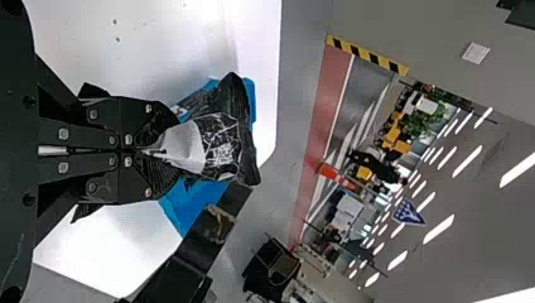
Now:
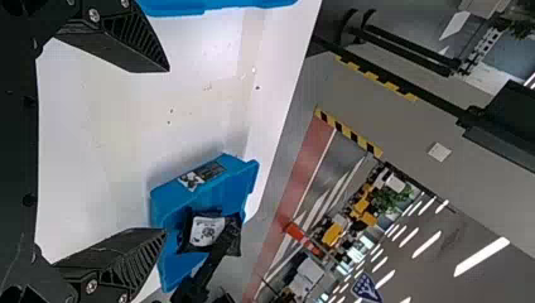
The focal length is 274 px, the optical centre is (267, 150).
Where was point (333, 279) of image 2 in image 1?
[374, 210]
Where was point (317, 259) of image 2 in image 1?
[354, 194]
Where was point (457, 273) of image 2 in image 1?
[503, 183]
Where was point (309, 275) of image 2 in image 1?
[350, 210]
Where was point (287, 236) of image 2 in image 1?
[320, 177]
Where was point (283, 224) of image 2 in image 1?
[314, 166]
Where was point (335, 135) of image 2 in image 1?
[353, 65]
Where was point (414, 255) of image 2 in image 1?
[454, 174]
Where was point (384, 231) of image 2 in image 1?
[419, 157]
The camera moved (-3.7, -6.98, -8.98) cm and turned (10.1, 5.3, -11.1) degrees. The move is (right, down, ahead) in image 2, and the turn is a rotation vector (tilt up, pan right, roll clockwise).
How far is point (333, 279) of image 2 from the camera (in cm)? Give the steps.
Same point in image 1: (374, 210)
Lens distortion: small
Without the rotation = (374, 210) rotated by (-10.1, -5.3, 11.1) degrees = (333, 278)
Shift in y = 278 − 279 = -1 px, too small to triangulate
Depth by eye ≈ 762.7 cm
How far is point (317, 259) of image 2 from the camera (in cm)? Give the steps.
Same point in image 1: (354, 194)
Lens distortion: small
Without the rotation = (354, 194) rotated by (-10.1, -5.3, 11.1) degrees = (316, 258)
Shift in x = 316 − 317 = -1 px, too small to triangulate
Depth by eye ≈ 774.1 cm
